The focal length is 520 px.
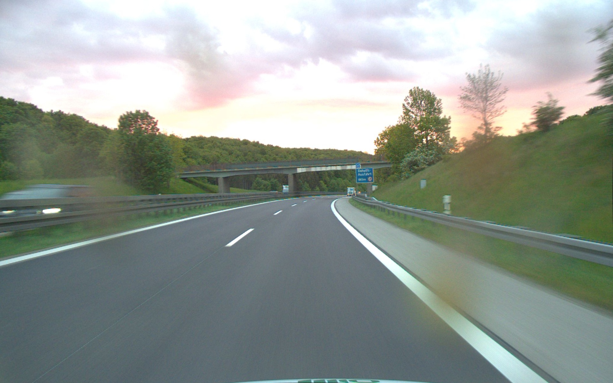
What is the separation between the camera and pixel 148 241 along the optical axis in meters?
14.7

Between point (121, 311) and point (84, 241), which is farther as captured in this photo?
point (84, 241)

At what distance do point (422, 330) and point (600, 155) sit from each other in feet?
59.1

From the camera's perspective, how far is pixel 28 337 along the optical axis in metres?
5.26

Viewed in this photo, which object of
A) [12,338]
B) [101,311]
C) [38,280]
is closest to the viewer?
[12,338]

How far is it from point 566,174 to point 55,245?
18343mm

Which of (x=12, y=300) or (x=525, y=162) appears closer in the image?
(x=12, y=300)

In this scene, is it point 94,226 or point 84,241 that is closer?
point 84,241

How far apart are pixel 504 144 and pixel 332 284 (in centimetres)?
3536

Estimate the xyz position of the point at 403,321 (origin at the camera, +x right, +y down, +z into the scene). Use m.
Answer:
(1.08, 1.49, 6.08)

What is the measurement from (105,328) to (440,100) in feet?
236

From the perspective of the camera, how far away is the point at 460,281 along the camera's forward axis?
8785mm

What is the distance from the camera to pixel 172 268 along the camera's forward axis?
31.9ft

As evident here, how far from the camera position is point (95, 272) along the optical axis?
9.15 m

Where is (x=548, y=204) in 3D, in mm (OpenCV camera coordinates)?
(8117, 538, 17668)

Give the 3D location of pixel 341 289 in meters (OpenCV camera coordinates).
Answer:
(0.46, 1.48, 7.95)

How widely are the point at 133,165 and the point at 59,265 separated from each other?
228 feet

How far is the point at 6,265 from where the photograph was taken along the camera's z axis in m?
9.91

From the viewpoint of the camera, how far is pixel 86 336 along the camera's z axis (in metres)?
5.26

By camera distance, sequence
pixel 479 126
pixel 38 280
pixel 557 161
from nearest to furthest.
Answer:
pixel 38 280 < pixel 557 161 < pixel 479 126

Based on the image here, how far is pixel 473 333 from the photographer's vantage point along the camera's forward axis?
5578 mm

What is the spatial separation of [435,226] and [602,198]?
5.26 metres

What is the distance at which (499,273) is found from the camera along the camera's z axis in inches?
376
